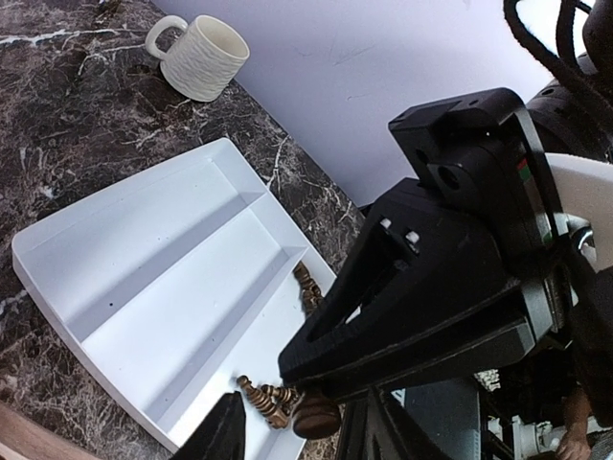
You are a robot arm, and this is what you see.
### Is the spot at pixel [397, 107] nearer to the point the photo was taken from than the spot at pixel [131, 40]?
No.

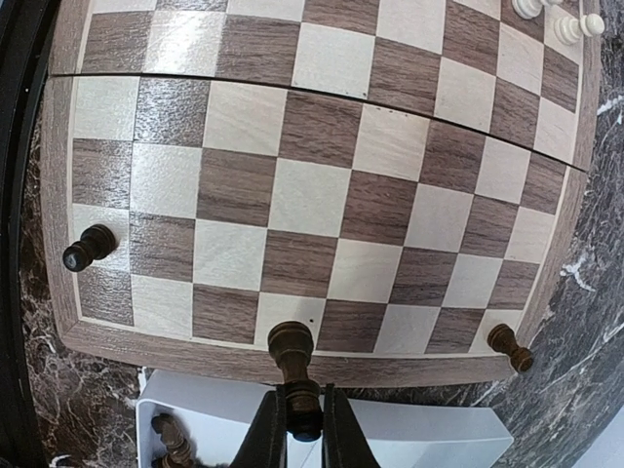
### Is the spot at pixel [99, 378] nearer to the point the photo was taken from than the spot at pixel [446, 160]?
No.

